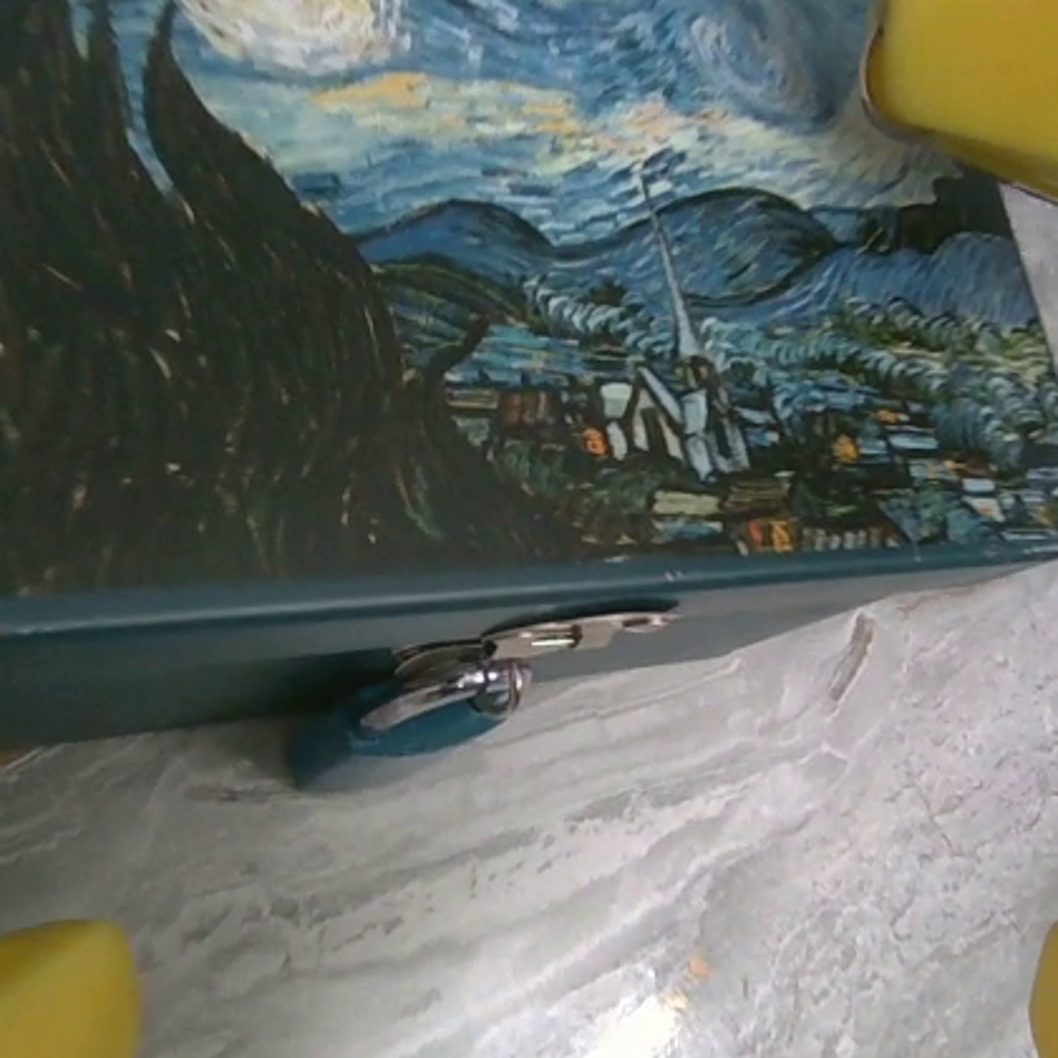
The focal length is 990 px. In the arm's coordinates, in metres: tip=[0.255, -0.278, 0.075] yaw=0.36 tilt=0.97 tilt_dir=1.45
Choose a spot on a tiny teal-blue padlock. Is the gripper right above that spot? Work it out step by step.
Tiny teal-blue padlock: at (376, 734)
Going straight down, the gripper lands at: (333, 972)
Gap right in the picture ≈ -0.007 m, after correcting for the viewing angle (in raw pixels, the point is right of the landing spot)
Gap up in the picture ≈ 0.028 m
Picture right, in the arm's axes = (cos(yaw), sin(yaw)) = (cos(0.36), sin(0.36)) = (0.936, 0.352)
Picture up, in the arm's axes = (-sin(yaw), cos(yaw)) = (-0.352, 0.936)
Move = gap right × picture right + gap up × picture up = -0.007 × (0.936, 0.352) + 0.028 × (-0.352, 0.936) = (-0.016, 0.024) m
Goal = tip + move = (0.255, -0.278) + (-0.016, 0.024) = (0.239, -0.254) m
Length of the move = √((-0.016)² + 0.024²) = 0.029 m
Lined up (within 0.02 m)? 0.029 ≥ 0.02, so no
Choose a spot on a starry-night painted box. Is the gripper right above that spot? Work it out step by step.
Starry-night painted box: at (255, 328)
Going straight down, the gripper lands at: (333, 972)
Gap right in the picture ≈ -0.040 m
Gap up in the picture ≈ 0.048 m
Picture right, in the arm's axes = (cos(yaw), sin(yaw)) = (cos(0.36), sin(0.36)) = (0.936, 0.352)
Picture up, in the arm's axes = (-sin(yaw), cos(yaw)) = (-0.352, 0.936)
Move = gap right × picture right + gap up × picture up = -0.040 × (0.936, 0.352) + 0.048 × (-0.352, 0.936) = (-0.054, 0.031) m
Goal = tip + move = (0.255, -0.278) + (-0.054, 0.031) = (0.201, -0.247) m
Length of the move = √((-0.054)² + 0.031²) = 0.062 m
Lined up (within 0.02 m)? 0.062 ≥ 0.02, so no
